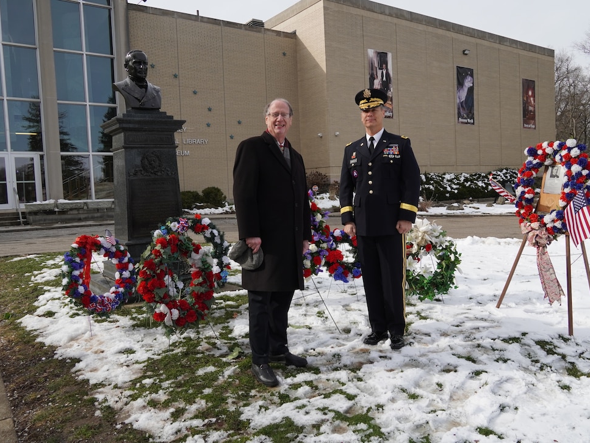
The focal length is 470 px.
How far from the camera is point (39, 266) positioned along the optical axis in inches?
307

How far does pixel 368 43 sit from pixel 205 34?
28.1 ft

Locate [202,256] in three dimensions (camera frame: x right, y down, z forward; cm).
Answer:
(-84, 32, 431)

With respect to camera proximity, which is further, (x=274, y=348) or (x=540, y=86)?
(x=540, y=86)

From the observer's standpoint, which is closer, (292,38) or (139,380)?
(139,380)

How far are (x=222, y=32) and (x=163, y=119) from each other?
60.1ft

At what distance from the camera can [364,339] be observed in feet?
13.1

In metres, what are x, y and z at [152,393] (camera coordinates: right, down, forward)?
(-0.94, 1.13, 3.10)

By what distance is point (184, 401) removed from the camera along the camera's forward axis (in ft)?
9.76

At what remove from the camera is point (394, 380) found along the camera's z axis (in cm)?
316

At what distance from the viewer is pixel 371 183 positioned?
391 centimetres

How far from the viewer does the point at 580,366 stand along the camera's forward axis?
3.33 metres

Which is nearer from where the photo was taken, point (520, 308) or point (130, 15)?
point (520, 308)

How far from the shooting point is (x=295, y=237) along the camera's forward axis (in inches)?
135

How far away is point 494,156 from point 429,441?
3217 centimetres

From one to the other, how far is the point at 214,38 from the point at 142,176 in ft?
60.5

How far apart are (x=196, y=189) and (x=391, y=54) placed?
13.1m

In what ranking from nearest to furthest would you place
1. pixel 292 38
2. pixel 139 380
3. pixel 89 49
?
pixel 139 380, pixel 89 49, pixel 292 38

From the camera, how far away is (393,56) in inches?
1016

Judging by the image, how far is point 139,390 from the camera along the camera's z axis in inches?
125

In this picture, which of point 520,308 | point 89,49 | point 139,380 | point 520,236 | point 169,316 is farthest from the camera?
point 89,49

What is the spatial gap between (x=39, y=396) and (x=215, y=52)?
826 inches

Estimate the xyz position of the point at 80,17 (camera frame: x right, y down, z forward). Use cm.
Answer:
(-882, -840, 1955)
